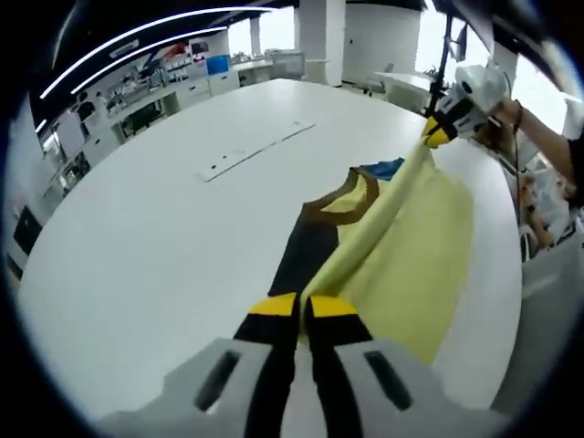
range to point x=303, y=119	18 in
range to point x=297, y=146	14 in
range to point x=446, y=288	6 in
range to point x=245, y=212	10 in
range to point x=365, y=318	6 in
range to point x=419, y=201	9 in
